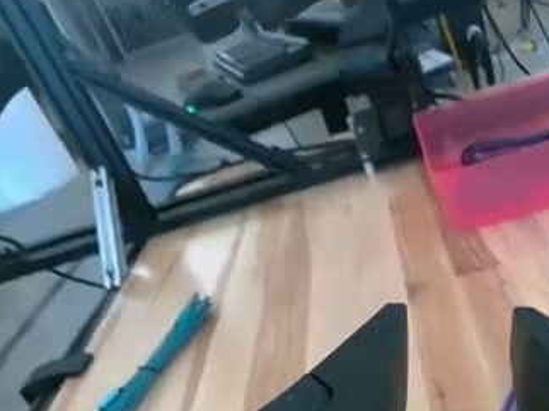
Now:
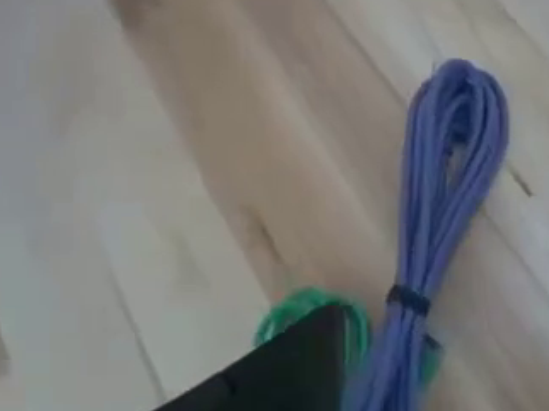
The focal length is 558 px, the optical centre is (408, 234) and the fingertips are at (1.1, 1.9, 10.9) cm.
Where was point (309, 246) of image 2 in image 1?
[463, 403]
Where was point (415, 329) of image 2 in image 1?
out of view
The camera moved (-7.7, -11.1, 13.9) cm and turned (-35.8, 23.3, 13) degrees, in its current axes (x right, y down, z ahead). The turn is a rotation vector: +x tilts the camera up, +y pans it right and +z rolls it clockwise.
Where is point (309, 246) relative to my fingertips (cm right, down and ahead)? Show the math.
Same point in image 1: (463, 403)
Lens distortion: small
Corrected for the turn = (463, 403) rotated by (35.8, -23.3, -13) degrees = (220, 50)
Disparity in y = 50 - 246 = -196 px
Pixels from centre = 50 - 234 = -184 px
Depth = (focal length · move down - pixels from centre · move ahead) / disparity = (558 · (-11.1) - (-184) · 13.9) / (-196) = (-6193.8 - (-2557.6)) / (-196) = -3636.2 / (-196) = 18.6 cm
Right of the camera = (x - centre x) · depth / focal length = (309 - 408) · 18.6 / 558 = -3.3 cm
Down from the camera = (y - centre y) · depth / focal length = (246 - 234) · 18.6 / 558 = 0.4 cm
Offset = (right, down, depth) - fingertips = (-3.3, 0.4, 18.6) - (1.1, 1.9, 10.9) = (-4.4, -1.5, 7.7) cm
Between the fingers? no
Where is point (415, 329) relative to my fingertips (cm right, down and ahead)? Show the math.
Same point in image 1: out of view, so can't triangulate
Depth by eye ≈ 16.3 cm
Right of the camera = (x - centre x) · depth / focal length = (415 - 408) · 16.3 / 558 = 0.2 cm
Down from the camera = (y - centre y) · depth / focal length = (329 - 234) · 16.3 / 558 = 2.8 cm
Offset = (right, down, depth) - fingertips = (0.2, 2.8, 16.3) - (1.1, 1.9, 10.9) = (-0.9, 0.9, 5.4) cm
Between the fingers? no
